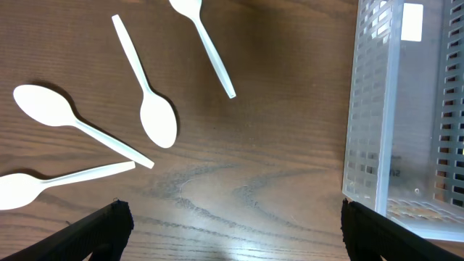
- fingertips—the white handle at pixel [109, 141] distance (cm)? Tell me briefly.
- Close to 23.2 cm.
- fingertips—the white plastic spoon at pixel [184, 10] distance (cm)? Tell me briefly.
- Close to 26.1 cm.
